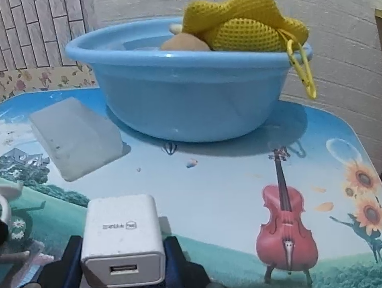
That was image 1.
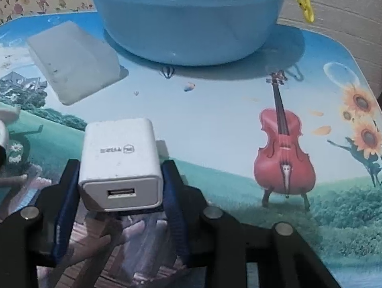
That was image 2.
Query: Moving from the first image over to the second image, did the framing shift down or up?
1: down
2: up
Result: 1
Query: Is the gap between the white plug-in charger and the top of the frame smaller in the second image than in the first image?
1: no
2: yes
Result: 2
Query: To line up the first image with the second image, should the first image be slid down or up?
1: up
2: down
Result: 1
